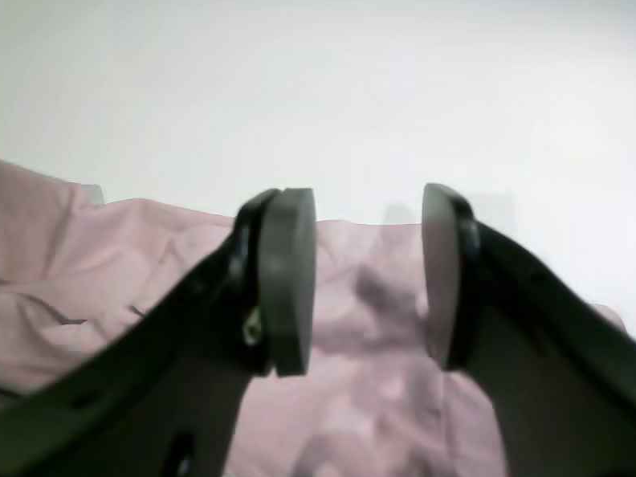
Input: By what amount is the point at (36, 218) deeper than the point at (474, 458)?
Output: 0.079 meters
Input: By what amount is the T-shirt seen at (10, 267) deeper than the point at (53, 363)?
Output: 0.053 meters
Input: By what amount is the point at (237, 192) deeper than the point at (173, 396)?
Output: 0.238 meters
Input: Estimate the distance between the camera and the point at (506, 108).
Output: 0.281 meters
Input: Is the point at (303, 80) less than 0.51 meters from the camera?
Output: yes
